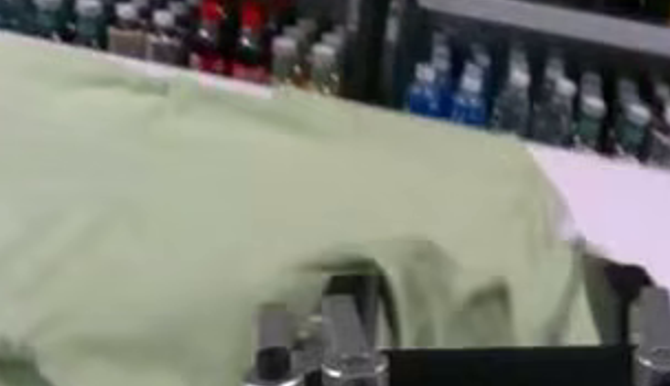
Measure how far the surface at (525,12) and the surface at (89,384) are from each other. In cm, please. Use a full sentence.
A string stretched from the surface at (525,12) to the surface at (89,384) would measure 100.4cm.
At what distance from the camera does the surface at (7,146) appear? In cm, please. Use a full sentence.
The camera sees the surface at (7,146) at a depth of 44.9cm.
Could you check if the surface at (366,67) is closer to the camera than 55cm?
No.
